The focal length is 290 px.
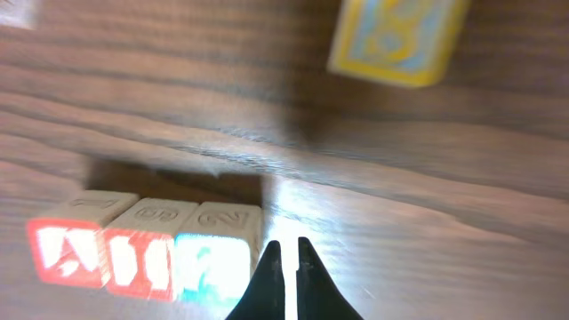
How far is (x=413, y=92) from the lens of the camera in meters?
0.116

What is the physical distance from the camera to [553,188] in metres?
0.121

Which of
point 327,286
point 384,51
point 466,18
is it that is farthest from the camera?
point 466,18

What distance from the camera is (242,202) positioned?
0.137 meters

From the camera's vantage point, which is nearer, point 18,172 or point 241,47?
point 241,47

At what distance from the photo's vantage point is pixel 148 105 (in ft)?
0.419

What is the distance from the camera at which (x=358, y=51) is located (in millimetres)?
86

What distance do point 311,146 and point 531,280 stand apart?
121mm

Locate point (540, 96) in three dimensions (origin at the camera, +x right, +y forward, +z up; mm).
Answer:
(101, 112, 24)

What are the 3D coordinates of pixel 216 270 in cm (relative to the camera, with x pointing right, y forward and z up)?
(-2.5, 11.2, -4.4)

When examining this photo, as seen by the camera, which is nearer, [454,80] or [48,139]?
[454,80]

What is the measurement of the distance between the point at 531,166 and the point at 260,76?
4.68 inches

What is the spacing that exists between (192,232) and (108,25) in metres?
0.093

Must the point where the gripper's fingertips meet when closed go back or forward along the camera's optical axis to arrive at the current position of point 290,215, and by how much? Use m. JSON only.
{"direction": "forward", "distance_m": 0.041}

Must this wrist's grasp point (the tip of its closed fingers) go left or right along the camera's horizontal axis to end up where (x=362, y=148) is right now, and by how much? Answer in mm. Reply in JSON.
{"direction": "right", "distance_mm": 35}

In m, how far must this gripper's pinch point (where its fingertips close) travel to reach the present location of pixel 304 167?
0.047

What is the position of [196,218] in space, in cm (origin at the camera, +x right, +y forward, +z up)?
(-3.6, 12.3, -2.5)

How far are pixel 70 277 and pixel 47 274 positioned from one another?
1.1cm

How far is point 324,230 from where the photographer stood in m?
0.136

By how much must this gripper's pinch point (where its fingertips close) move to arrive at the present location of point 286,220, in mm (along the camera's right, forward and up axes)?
(3, 42, 6)

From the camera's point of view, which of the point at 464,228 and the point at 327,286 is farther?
the point at 464,228

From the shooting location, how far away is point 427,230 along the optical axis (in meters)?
0.132

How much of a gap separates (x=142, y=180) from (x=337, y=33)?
110 mm

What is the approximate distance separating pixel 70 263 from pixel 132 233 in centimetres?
3.4

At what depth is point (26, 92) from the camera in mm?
132

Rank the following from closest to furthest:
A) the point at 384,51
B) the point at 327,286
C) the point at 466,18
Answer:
the point at 327,286 < the point at 384,51 < the point at 466,18

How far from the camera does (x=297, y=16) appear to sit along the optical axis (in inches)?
4.41
